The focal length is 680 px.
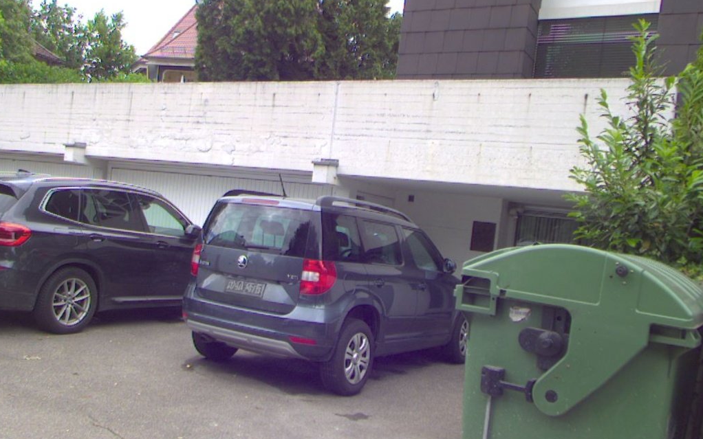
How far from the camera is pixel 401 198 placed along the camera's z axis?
12.0 m

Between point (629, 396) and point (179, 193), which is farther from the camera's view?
point (179, 193)

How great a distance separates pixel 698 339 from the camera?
2889mm

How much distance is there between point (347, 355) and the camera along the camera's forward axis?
19.0 ft

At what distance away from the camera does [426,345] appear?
724 cm

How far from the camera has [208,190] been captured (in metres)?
11.8

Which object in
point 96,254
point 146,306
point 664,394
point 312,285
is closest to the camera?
point 664,394

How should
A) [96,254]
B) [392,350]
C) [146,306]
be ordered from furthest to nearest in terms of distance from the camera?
[146,306] > [96,254] > [392,350]

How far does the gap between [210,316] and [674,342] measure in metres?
3.95

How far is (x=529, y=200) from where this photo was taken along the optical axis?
10963 mm

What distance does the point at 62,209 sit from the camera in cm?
856

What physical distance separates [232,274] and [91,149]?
302 inches

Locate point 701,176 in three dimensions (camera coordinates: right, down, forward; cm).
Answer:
(219, -25, 445)

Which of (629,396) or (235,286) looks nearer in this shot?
(629,396)

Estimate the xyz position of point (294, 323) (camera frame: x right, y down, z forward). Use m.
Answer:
(-0.48, 0.83, 5.54)

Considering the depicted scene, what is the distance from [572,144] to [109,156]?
313 inches

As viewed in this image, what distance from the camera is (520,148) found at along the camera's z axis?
8.80 m

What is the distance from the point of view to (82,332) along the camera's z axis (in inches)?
284

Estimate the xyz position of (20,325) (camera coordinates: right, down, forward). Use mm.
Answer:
(-3639, 1125, 7161)

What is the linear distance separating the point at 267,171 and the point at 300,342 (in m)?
5.63

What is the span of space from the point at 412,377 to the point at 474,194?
4512mm

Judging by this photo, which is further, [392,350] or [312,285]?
[392,350]

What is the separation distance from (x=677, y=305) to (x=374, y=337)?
3.67 m
